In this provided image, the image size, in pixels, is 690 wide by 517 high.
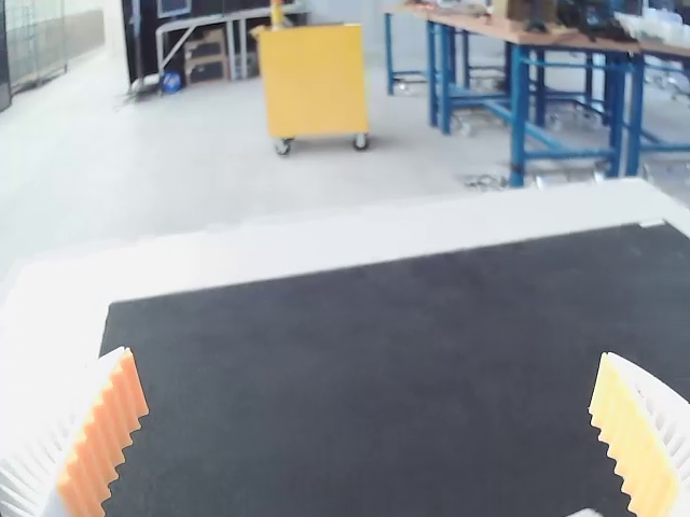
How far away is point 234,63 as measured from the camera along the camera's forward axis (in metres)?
6.716

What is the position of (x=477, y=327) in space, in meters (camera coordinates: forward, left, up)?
(0.750, -0.134, -0.075)

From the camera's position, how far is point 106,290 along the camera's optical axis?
34.04 inches

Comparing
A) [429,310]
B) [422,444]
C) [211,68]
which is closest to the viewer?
[422,444]

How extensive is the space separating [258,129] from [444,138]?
164.8 centimetres

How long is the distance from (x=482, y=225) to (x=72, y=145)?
5.251 meters

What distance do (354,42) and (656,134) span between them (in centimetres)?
261.4

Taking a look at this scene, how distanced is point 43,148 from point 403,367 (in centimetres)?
563.8

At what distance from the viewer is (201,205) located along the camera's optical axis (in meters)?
3.592

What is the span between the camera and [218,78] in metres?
6.878

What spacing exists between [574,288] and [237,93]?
251.52 inches

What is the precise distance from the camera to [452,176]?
391.9 centimetres

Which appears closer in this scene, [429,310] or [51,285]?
[429,310]

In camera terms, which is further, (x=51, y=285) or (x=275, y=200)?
(x=275, y=200)

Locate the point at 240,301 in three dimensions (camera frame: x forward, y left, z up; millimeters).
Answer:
(828, 186, -45)

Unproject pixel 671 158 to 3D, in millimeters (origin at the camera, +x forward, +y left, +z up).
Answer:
(4220, -2449, 904)

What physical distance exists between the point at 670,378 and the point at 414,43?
639.3 centimetres

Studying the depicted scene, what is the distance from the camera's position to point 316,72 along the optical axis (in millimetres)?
4204

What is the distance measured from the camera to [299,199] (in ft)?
11.916

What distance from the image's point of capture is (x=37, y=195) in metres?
3.930

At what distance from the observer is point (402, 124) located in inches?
199.42

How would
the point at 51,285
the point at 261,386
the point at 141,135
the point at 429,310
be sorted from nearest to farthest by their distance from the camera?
the point at 261,386
the point at 429,310
the point at 51,285
the point at 141,135

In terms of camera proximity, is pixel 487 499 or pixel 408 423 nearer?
pixel 487 499
